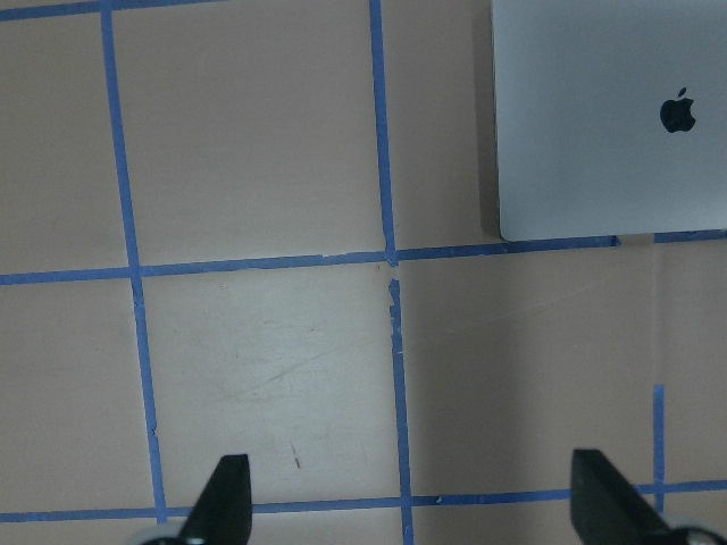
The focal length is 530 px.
- Guess how far the spot at (314, 195) is from the lens. Roughly is fine.
- 482 millimeters
- How far from the camera would you say the spot at (556, 164) is? Roughly is fine.
- 465 millimeters
- Give me the direct distance from the spot at (376, 499) to the spot at (160, 329). Roughly is fine.
- 264 millimeters
- Could you tell me how far apart the spot at (434, 365) and the spot at (556, 164) really are? Roughly is fine.
- 212 millimeters
- How far off is the spot at (285, 140) from whoever took this picture? Roughly is fine.
- 477 millimeters
- At what distance from the camera does the spot at (434, 365) appear? Roughly is fine.
- 496 millimeters
- camera to the spot at (160, 329) distance pls
Roughly is fine.
- 500 millimeters
- How far apart, point to point, are the spot at (285, 140) and the spot at (466, 150)? Roughly is fine.
- 163 millimeters
